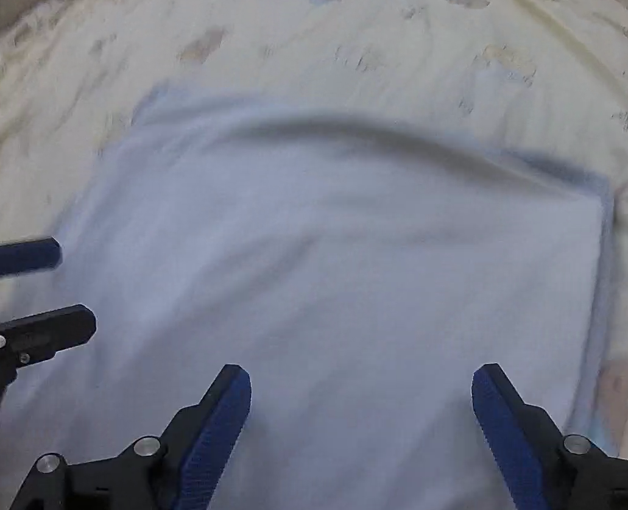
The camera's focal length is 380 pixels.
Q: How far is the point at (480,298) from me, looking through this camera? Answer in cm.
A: About 15.2 centimetres.
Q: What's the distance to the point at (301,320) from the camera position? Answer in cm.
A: About 16.3 centimetres.
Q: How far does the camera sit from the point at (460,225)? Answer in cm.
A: About 17.3 centimetres.
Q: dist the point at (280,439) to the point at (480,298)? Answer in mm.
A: About 105 millimetres.
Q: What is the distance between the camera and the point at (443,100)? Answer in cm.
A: About 23.8 centimetres.
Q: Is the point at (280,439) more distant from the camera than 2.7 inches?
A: Yes.
